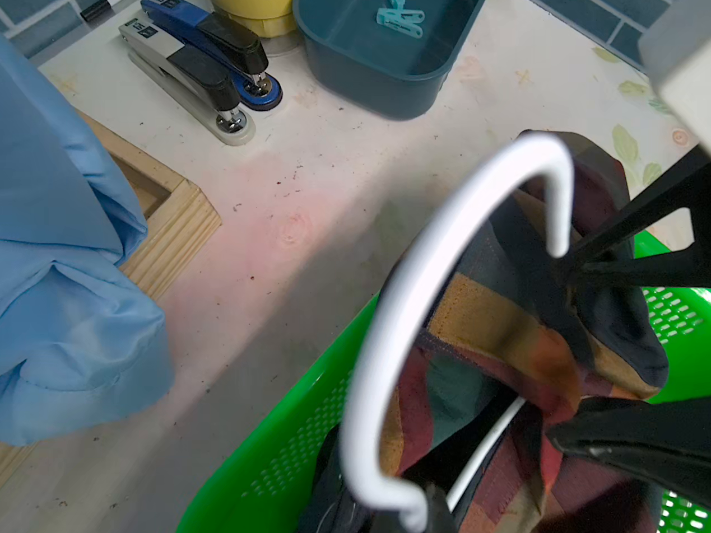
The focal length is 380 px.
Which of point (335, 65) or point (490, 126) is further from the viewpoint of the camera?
point (490, 126)

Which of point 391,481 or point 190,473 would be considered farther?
point 190,473

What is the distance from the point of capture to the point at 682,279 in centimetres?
13.8

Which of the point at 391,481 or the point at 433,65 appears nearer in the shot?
the point at 391,481

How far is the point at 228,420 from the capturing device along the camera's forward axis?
1.018 feet

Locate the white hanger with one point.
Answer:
(362, 433)

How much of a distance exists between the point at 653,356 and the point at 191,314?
330 millimetres

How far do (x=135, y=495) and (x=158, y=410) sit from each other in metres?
0.055

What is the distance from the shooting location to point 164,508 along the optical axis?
29.1cm

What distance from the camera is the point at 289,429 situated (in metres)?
0.228

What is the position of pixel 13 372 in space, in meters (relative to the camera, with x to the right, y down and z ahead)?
(-0.193, 0.057, 0.248)

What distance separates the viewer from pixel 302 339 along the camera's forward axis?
13.04 inches

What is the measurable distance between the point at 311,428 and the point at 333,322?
105 millimetres

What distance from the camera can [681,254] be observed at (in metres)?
0.138

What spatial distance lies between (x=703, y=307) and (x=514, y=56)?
34.9 centimetres

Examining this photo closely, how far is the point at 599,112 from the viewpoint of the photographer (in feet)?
1.410

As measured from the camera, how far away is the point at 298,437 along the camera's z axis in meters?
0.240

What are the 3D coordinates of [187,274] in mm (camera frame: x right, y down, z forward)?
(-140, 7, 349)
